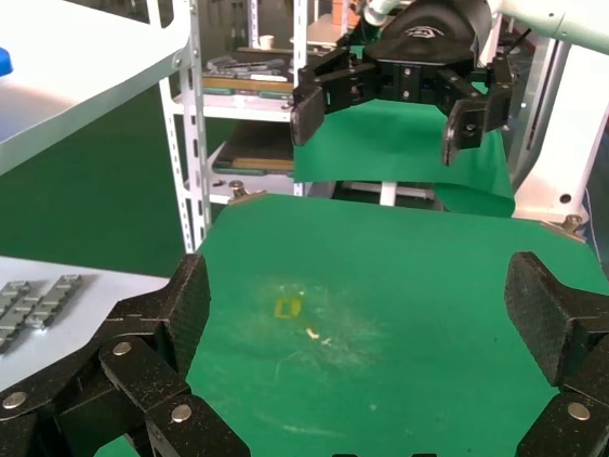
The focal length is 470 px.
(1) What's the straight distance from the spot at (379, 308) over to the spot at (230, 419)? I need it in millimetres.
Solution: Around 234 mm.
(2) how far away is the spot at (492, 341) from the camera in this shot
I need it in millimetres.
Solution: Around 559 mm.
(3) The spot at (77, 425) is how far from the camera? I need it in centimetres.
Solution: Around 10 cm.
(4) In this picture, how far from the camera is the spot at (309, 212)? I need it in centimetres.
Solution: Around 78 cm.
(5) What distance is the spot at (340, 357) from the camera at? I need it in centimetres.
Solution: Around 53 cm.
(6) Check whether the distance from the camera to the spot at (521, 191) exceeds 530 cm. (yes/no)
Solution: No.
